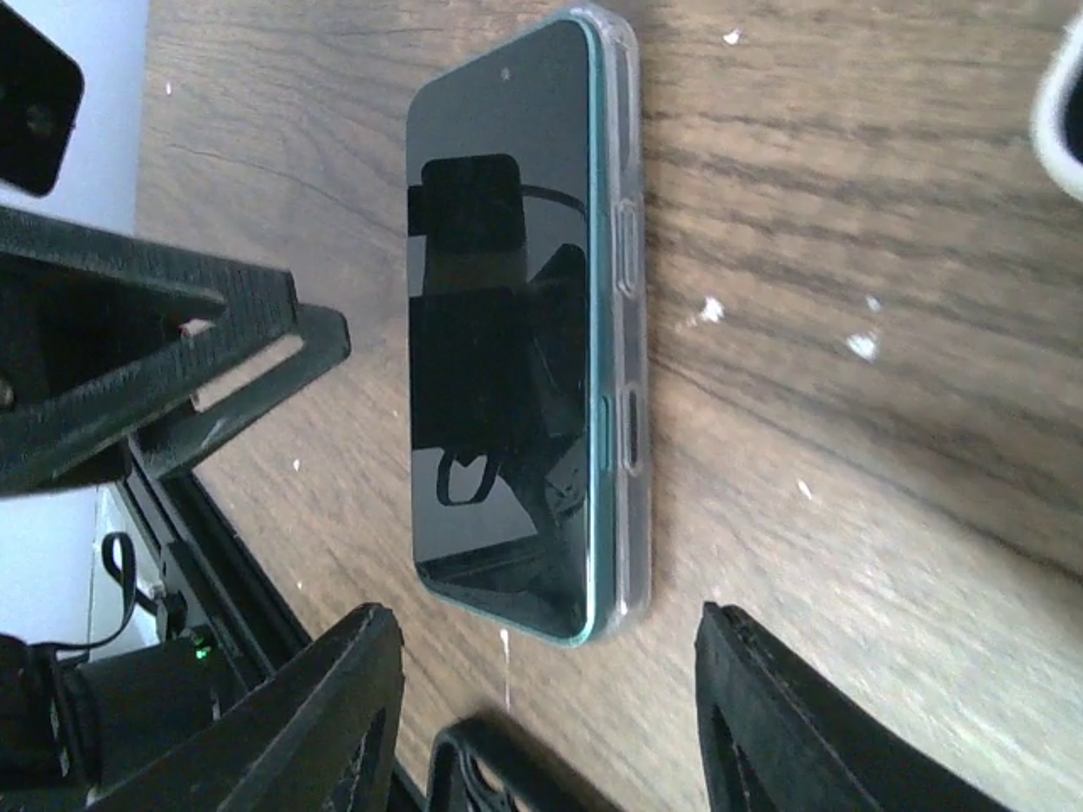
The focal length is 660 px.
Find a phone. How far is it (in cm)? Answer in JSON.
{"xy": [500, 339], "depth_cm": 17.1}
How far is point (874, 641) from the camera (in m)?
0.124
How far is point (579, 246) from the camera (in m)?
0.149
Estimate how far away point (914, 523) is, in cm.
11.8
